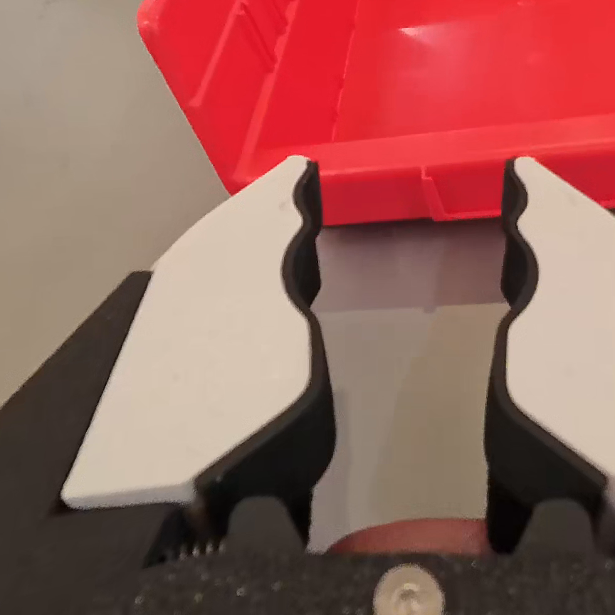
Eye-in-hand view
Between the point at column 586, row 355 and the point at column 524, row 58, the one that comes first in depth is the point at column 586, row 355.
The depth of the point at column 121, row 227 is 270 mm.
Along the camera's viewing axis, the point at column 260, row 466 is 73 mm out.
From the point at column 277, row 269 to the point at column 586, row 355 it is 49 mm.
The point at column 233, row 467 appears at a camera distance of 70 mm.
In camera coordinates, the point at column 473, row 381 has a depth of 179 mm.
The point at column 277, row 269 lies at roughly 95 mm from the camera.
